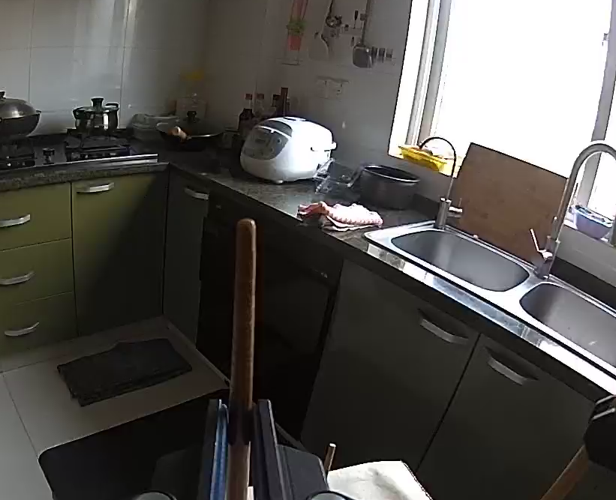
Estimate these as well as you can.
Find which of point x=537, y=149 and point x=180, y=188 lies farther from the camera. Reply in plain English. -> Point x=180, y=188, I'd say.
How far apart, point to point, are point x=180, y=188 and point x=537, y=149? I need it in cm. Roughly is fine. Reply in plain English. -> Looks like 129 centimeters.
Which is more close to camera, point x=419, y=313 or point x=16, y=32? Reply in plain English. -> Point x=419, y=313 is closer to the camera.
